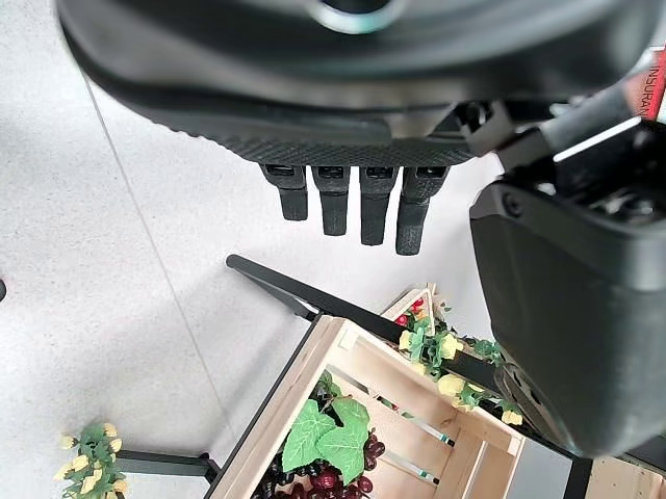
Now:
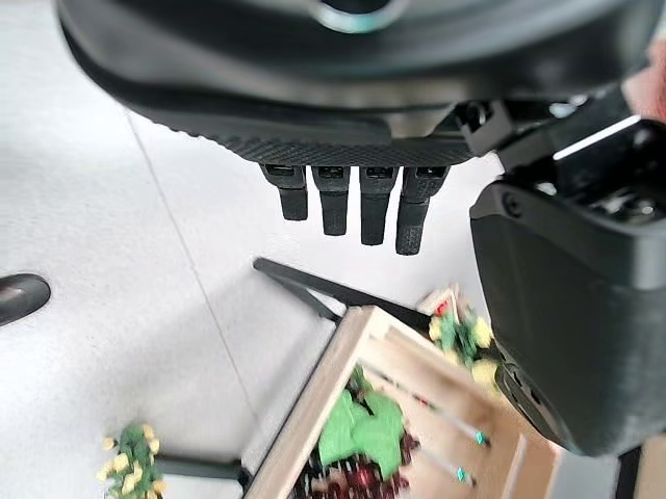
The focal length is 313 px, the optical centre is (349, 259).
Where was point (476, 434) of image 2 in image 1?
[440, 436]
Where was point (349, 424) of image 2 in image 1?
[313, 432]
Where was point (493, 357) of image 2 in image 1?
[456, 369]
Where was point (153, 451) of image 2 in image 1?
[115, 450]
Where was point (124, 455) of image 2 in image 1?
[83, 455]
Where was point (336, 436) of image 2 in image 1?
[300, 443]
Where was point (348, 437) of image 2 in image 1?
[312, 444]
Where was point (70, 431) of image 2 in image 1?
[28, 431]
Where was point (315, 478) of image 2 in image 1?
[280, 483]
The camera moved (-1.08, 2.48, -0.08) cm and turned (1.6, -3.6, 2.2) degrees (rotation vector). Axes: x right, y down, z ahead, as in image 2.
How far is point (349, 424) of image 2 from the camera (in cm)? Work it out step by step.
Match in image 1: (313, 432)
Lens distortion: small
Without the rotation = (313, 432) rotated by (-1.6, 3.6, -2.2) degrees = (339, 444)
Parallax in y = 444 - 424 = 20 px
Pixels from centre = 444 - 259 = 185 px
Depth = (focal length * move down - pixels from centre * move ahead) / parallax = (313 * 2.48 - 185 * (-0.08)) / 20 = (776.24 - (-14.8)) / 20 = 791.04 / 20 = 39.6 cm
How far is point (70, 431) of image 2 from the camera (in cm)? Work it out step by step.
Match in image 1: (28, 431)
Lens distortion: too large to triangulate
Estimated depth ~ 52.7 cm
